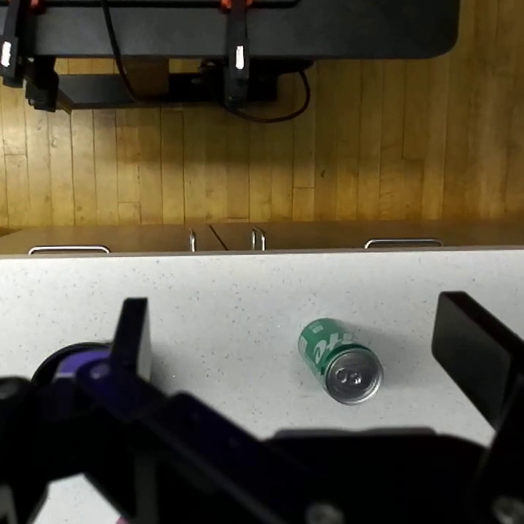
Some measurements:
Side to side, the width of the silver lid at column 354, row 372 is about 5 centimetres.
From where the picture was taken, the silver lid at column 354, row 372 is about 49 centimetres away.
